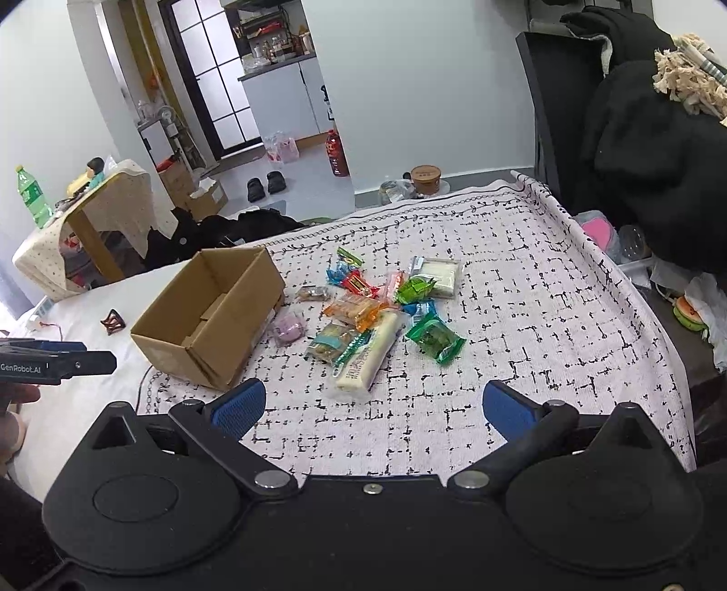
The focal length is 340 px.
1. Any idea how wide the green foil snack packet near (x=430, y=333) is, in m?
0.04 m
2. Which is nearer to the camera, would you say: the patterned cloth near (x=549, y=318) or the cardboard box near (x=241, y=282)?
the patterned cloth
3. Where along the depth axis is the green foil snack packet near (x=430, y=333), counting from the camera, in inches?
15 in
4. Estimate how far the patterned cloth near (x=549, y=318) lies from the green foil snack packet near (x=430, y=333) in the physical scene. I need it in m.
0.15 m
